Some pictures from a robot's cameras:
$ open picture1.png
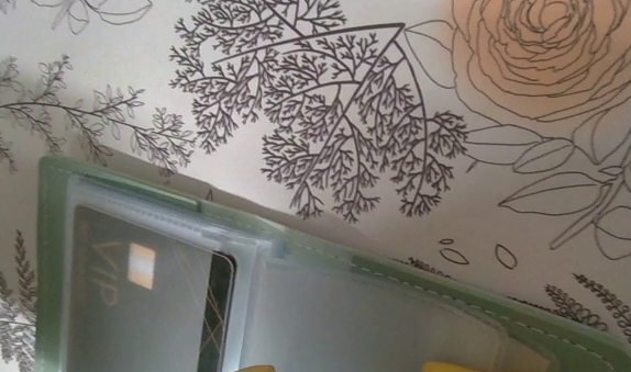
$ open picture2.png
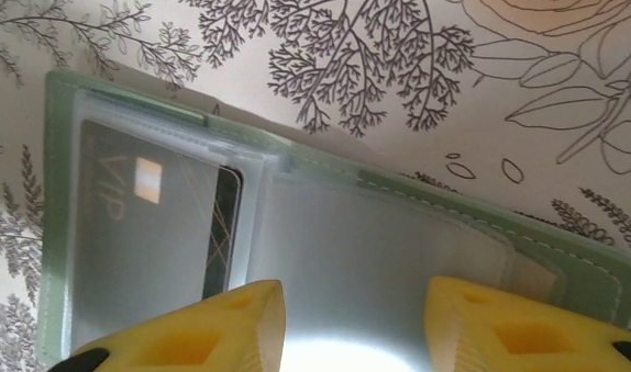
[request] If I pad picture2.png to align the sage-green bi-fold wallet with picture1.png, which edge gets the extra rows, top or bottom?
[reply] top
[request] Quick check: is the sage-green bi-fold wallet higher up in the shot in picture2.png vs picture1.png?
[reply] yes
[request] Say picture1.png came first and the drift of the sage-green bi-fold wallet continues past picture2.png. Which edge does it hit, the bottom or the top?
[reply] the top
